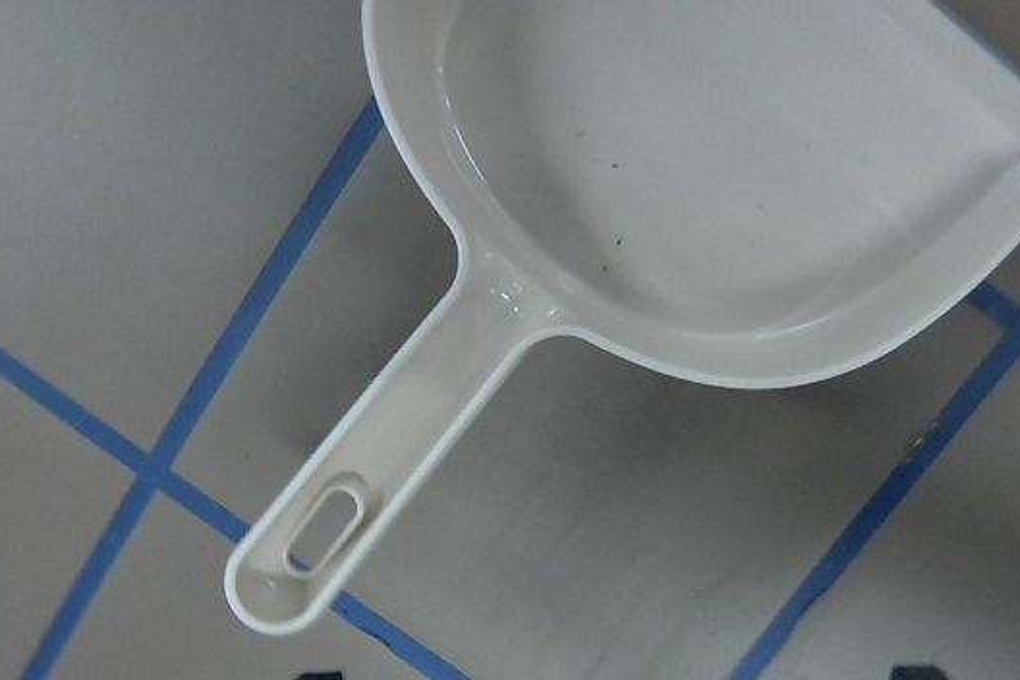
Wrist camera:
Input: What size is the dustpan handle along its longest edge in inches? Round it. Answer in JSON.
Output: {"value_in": 5}
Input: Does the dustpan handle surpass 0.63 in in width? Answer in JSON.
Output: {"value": true}
